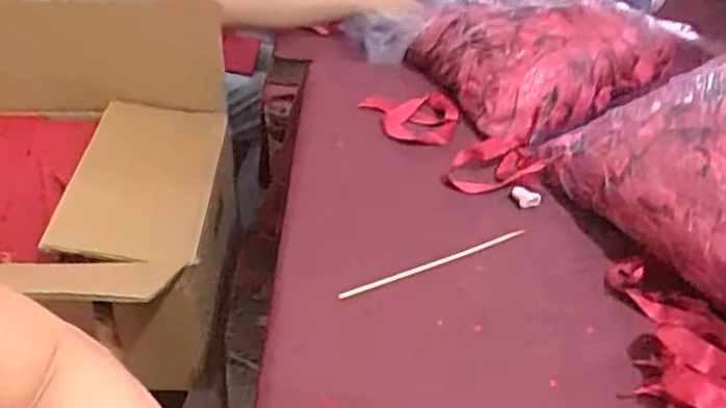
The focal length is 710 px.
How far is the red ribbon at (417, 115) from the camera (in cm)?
80.7
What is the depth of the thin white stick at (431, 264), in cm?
63.9
